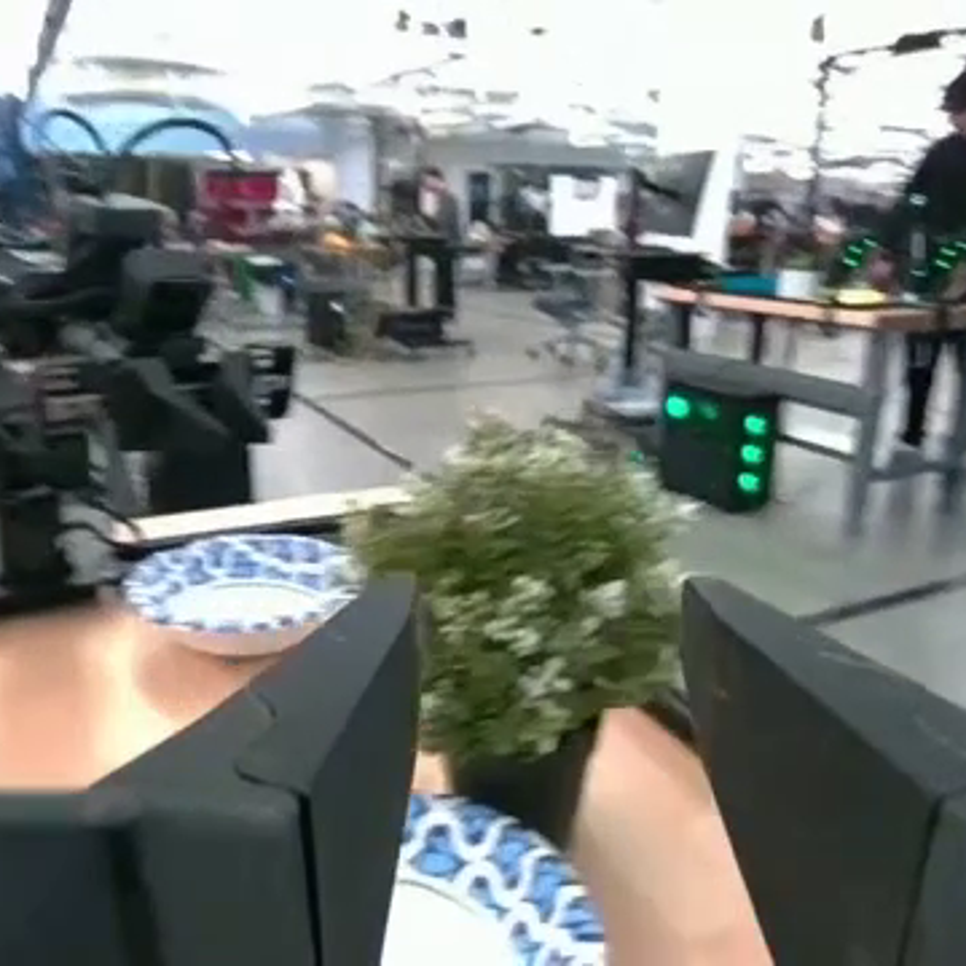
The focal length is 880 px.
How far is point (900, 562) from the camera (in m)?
3.118
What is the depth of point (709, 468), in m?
3.638
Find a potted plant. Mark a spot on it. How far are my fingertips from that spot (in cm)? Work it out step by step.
Where the fingertips would meet: at (539, 632), depth: about 10.9 cm
Potted plant: at (527, 535), depth: about 37.0 cm
Forward = object depth - fingertip depth = 37.0 - 10.9 = 26.1 cm
Right of the fingertips: about 2.0 cm
Down from the fingertips: about 0.3 cm
Straight-line distance = sqrt(forward^2 + right^2 + down^2) = sqrt(26.1^2 + 2.0^2 + 0.3^2) = 26.2 cm
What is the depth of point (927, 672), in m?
2.384
